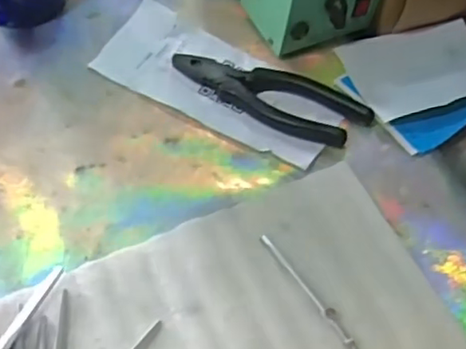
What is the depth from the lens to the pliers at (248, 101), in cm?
49.6
